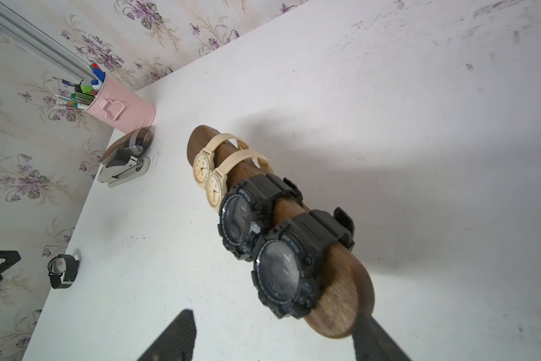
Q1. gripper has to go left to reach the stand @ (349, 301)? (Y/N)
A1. N

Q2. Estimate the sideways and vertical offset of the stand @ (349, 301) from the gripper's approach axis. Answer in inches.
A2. right: 1.8, down: 1.0

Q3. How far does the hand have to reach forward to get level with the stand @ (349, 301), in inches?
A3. 1.3

